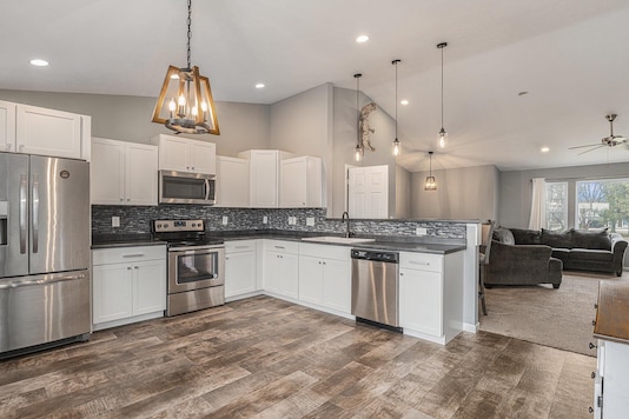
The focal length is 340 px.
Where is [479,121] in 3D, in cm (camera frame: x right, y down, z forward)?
(306, -162, 629)

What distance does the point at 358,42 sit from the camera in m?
3.64

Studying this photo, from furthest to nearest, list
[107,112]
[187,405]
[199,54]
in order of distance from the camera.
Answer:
[107,112], [199,54], [187,405]

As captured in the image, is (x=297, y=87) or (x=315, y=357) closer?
(x=315, y=357)

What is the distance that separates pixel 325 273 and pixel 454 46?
3012mm

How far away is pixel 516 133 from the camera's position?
260 inches

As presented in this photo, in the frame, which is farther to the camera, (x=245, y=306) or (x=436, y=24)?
(x=245, y=306)

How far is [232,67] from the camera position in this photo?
13.2 ft

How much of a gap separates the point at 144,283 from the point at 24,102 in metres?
2.37

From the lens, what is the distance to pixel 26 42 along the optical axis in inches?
113

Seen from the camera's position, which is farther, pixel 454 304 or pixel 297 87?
pixel 297 87

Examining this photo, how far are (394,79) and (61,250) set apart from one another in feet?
14.9

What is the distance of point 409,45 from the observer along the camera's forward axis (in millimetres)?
3777

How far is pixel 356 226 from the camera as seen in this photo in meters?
4.74

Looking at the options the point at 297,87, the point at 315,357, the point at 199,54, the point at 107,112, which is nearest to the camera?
the point at 315,357

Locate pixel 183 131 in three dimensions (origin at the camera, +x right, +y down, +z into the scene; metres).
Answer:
(-0.89, -0.53, 2.32)

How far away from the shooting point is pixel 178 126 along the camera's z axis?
222 cm

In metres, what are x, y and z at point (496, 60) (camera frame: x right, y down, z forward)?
(2.36, -1.93, 4.40)

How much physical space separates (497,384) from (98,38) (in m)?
4.29

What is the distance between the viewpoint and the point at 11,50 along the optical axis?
294 cm

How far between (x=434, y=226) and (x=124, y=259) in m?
3.44

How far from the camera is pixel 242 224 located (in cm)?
555

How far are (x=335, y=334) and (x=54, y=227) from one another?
284 cm
